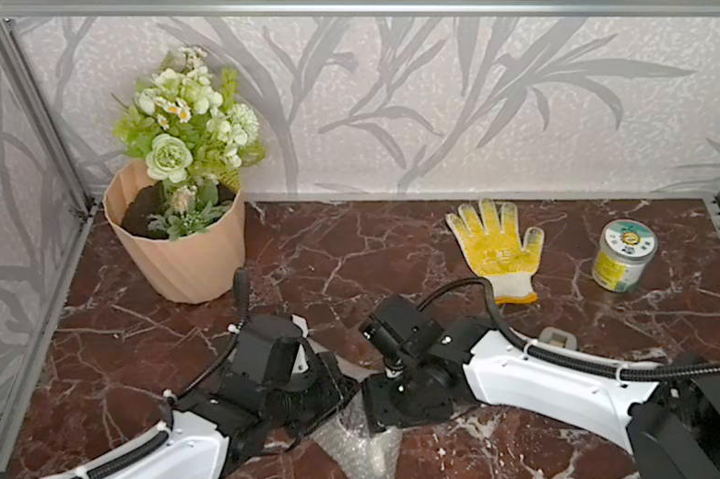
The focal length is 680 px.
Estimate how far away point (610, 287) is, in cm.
109.5
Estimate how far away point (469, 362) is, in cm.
64.3
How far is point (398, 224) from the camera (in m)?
1.199
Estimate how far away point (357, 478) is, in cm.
84.1
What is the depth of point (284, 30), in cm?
101.5
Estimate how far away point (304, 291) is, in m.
1.105
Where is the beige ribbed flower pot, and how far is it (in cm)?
(201, 269), 98.3 cm
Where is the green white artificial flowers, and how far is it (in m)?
(186, 120), 0.917 m
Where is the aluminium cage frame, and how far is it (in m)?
(11, 6), 0.949 m
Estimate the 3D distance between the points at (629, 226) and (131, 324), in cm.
79.7
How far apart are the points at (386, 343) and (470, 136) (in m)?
0.549
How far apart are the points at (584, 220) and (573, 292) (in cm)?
16.3
